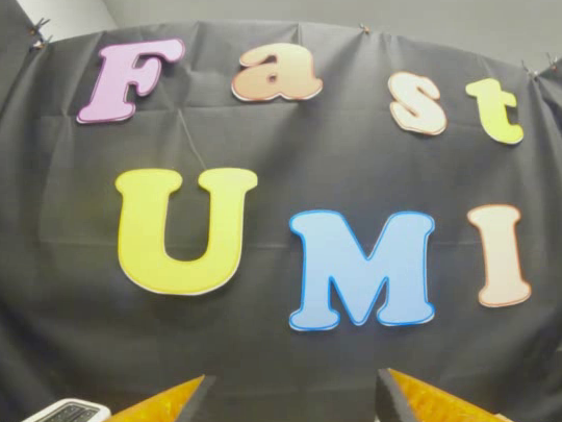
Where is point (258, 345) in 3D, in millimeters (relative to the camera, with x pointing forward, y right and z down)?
(730, -55, 361)

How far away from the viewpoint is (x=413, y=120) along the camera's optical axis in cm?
91.9

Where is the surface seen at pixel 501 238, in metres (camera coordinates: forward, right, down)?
(0.808, 0.636, 0.079)

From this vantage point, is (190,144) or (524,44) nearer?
(190,144)

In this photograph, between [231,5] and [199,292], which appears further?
[231,5]

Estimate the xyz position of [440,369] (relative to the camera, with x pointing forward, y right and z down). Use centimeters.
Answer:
(72.0, 42.8, 47.5)

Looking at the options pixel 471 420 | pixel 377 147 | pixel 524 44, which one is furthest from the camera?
pixel 524 44

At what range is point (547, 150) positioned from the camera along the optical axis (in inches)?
36.06

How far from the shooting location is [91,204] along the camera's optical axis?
0.767m

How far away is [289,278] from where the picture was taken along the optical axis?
76.4cm

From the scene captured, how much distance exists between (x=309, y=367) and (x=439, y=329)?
1.177 ft

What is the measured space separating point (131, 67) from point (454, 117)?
104.8 centimetres

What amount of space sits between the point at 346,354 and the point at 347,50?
3.441 feet

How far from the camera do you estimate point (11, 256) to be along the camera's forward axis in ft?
2.276

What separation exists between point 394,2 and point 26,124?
247.5 cm

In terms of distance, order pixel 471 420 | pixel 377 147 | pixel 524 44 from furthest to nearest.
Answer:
pixel 524 44
pixel 377 147
pixel 471 420

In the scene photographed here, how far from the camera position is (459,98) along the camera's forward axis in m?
0.970

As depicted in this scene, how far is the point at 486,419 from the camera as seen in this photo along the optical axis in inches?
3.10

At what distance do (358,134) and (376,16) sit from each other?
77.53 inches

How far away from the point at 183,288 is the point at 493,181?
0.946m

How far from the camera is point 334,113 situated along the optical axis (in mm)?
892

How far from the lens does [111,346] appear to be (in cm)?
69.1
